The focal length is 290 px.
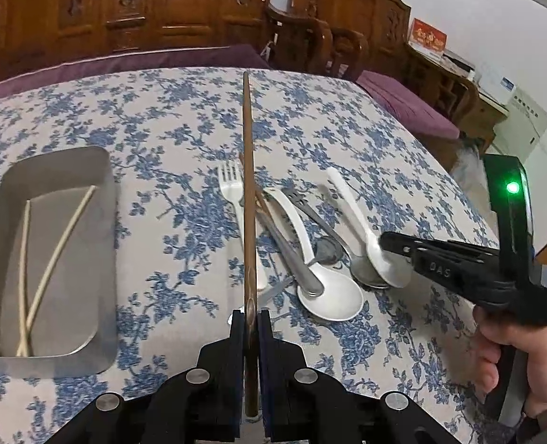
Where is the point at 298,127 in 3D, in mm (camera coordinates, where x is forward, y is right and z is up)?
(450, 41, 152)

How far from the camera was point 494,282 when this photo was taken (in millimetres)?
147

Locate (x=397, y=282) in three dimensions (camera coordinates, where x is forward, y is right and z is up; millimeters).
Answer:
(266, 124, -57)

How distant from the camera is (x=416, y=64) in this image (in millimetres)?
1251

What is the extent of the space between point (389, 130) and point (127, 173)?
19.21 inches

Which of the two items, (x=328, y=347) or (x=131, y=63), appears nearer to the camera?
(x=328, y=347)

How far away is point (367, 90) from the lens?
3.103ft

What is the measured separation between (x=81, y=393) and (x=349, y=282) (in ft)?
0.781

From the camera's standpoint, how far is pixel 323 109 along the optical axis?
20.61 inches

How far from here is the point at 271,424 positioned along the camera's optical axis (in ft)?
0.203

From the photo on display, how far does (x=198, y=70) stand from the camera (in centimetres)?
55.3

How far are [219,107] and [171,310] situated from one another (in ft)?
1.150

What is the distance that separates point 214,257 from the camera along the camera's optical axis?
254mm

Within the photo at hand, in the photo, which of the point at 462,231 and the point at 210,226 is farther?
the point at 462,231

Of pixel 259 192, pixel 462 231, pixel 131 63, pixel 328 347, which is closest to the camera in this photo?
pixel 328 347

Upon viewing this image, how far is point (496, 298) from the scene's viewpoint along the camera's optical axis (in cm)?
14.8

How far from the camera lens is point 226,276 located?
0.244 metres

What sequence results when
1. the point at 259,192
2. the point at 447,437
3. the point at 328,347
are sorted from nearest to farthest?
the point at 447,437
the point at 328,347
the point at 259,192

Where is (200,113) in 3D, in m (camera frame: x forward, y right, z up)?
(0.421, -0.110, 0.170)

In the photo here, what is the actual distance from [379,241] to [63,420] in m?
0.320

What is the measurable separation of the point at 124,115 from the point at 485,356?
52.9cm

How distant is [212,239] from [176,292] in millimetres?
64

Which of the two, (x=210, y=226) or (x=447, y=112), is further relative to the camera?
(x=447, y=112)
